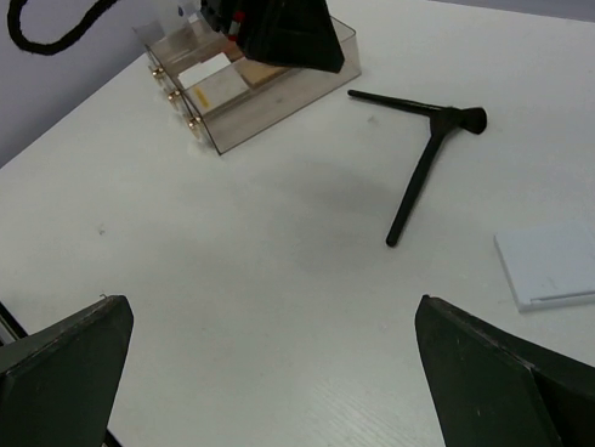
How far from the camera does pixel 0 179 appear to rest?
2.314ft

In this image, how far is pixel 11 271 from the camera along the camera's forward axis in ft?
1.87

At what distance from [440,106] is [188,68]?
0.38 metres

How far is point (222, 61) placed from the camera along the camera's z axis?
2.220ft

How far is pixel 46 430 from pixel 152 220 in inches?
19.42

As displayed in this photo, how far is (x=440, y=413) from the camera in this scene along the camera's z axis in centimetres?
12.8

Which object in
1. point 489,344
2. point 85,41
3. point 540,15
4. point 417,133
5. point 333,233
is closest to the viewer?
point 489,344

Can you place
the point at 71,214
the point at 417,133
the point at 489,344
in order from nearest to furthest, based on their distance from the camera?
the point at 489,344, the point at 417,133, the point at 71,214

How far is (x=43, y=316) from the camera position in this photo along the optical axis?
0.51 meters

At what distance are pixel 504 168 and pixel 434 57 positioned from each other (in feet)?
0.71

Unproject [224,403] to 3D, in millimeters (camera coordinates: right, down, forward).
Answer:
(-63, 155, 402)

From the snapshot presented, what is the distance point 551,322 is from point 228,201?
1.134 ft

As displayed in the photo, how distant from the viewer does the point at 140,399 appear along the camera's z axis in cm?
42.3

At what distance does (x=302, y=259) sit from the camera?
479mm

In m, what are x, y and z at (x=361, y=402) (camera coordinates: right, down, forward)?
(0.050, 0.142, 0.378)

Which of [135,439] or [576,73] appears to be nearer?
[135,439]

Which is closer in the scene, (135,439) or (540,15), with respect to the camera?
(135,439)

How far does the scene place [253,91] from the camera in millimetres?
588

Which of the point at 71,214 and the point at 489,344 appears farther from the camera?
the point at 71,214

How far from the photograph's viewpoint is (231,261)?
1.634ft

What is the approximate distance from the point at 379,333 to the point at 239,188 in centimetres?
24.6

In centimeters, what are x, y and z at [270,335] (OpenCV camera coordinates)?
(-2.5, 10.3, 43.4)

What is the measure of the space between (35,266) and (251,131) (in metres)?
0.32
